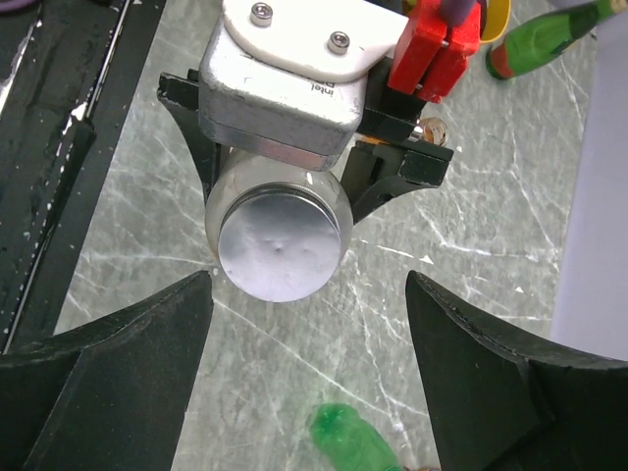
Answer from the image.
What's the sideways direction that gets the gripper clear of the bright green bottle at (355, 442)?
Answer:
left
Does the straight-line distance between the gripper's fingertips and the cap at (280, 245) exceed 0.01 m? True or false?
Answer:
true
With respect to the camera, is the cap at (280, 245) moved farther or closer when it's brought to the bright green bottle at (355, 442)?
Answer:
farther
